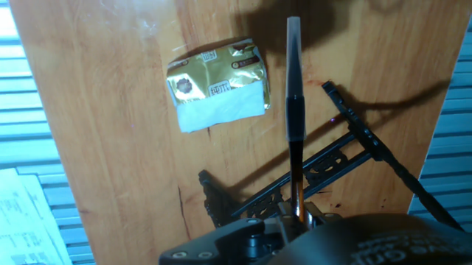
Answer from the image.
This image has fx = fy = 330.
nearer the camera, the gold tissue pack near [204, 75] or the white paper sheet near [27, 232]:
the gold tissue pack
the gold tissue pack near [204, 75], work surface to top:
6.4cm
